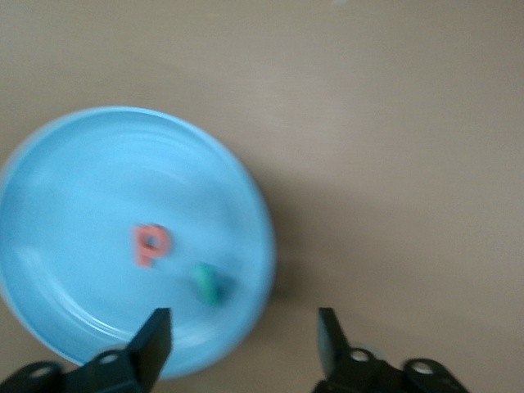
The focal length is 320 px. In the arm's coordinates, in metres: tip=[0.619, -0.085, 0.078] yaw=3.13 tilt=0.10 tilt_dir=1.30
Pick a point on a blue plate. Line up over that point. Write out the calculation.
Blue plate: pixel (132, 216)
Spot straight below the gripper: (252, 270)
Offset right in the picture ≈ -0.091 m
Offset up in the picture ≈ 0.037 m
Picture right, in the arm's axes = (cos(yaw), sin(yaw)) = (cos(3.13), sin(3.13)) = (-1.000, 0.012)
Picture up, in the arm's axes = (-sin(yaw), cos(yaw)) = (-0.012, -1.000)
Move = offset right * picture right + offset up * picture up = -0.091 * (-1.000, 0.012) + 0.037 * (-0.012, -1.000) = (0.091, -0.038) m
New position = tip + move = (0.619, -0.085) + (0.091, -0.038) = (0.710, -0.123) m
Length of the move = sqrt(0.091^2 + (-0.038)^2) = 0.099 m
Lined up to begin with (within 0.02 m)? 0.099 >= 0.02, so no
